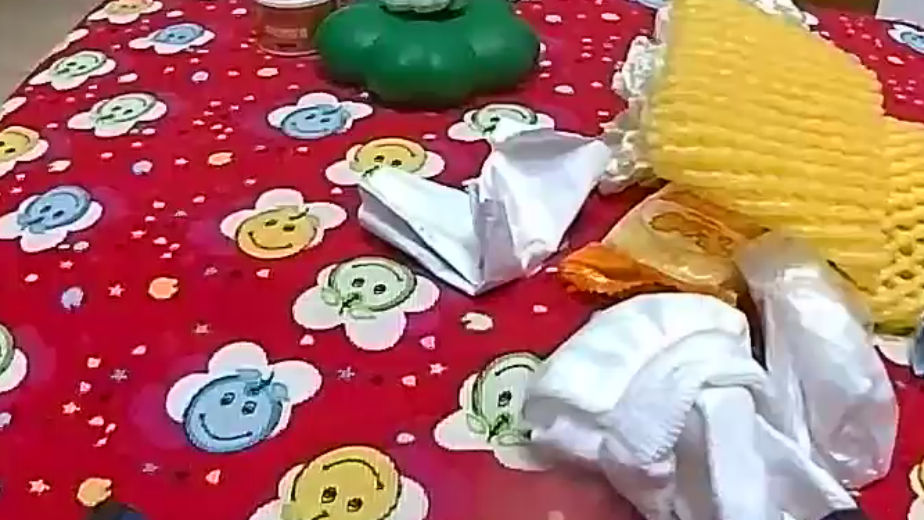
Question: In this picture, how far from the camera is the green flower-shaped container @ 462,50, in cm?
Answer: 34.1

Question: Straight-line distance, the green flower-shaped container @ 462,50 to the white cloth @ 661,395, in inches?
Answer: 8.2

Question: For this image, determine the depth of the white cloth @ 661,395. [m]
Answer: 0.176

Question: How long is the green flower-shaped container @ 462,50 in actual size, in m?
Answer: 0.093

